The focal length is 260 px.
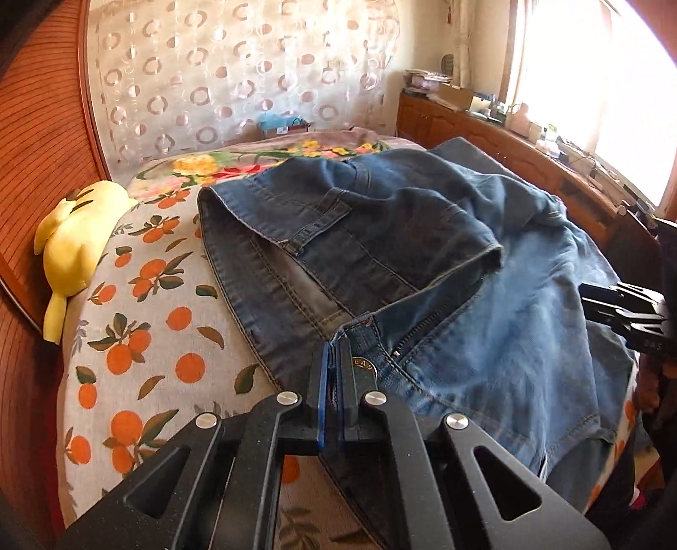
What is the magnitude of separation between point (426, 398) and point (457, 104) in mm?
1905

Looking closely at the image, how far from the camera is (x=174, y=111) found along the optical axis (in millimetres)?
1286

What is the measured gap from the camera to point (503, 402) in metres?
0.108

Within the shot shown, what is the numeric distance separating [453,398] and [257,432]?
0.100 metres

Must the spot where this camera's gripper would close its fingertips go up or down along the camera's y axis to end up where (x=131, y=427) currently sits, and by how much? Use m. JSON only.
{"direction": "down", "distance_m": 0.053}

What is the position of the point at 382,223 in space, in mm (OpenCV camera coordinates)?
(38, -44, 185)

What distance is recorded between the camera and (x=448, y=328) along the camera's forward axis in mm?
135

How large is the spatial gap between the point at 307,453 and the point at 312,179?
213 millimetres

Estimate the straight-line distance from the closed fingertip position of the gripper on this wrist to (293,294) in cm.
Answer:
5.3

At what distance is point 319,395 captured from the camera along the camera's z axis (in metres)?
0.085

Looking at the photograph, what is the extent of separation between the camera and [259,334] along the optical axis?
0.154 m

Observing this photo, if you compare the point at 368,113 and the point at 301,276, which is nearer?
the point at 301,276

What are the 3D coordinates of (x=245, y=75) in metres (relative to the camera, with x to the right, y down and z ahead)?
(-0.596, -1.438, 1.302)

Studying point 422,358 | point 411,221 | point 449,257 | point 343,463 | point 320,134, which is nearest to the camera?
point 343,463

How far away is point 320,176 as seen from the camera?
22.1 cm

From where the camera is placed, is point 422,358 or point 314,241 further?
point 314,241

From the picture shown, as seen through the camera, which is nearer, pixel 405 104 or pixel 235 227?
pixel 235 227

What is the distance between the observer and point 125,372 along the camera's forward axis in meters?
0.127

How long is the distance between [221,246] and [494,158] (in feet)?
5.269

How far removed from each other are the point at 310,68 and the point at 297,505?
2112 mm

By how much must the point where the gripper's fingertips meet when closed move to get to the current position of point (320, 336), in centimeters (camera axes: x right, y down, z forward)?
(-0.6, -0.4, 1.8)

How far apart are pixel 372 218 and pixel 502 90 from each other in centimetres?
201.1

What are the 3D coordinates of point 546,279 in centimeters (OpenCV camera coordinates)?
(20.1, -0.3, 18.1)

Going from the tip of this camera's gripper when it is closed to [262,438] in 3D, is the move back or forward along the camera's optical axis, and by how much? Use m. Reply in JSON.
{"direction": "back", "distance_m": 0.072}

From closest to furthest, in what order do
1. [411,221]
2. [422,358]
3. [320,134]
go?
[422,358] → [411,221] → [320,134]

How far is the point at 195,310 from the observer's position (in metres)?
0.166
